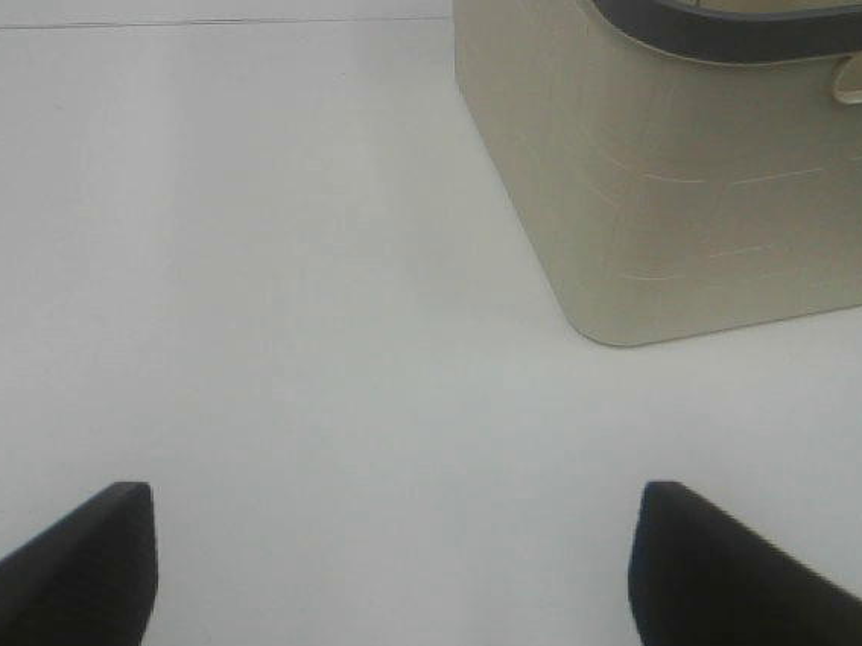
From what the wrist cam shows, up or down to be dead-on the beige box seen at (669, 183)?
[A] up
[B] down
-> A
How far should the hand move laterally to line up with the beige box seen at (669, 183)?
[A] left by 13 cm
[B] right by 13 cm
-> B
How far does the TCP still need to travel forward to reach the level of the beige box seen at (669, 183)?
[A] 62 cm
[B] 39 cm
[C] 24 cm
-> C
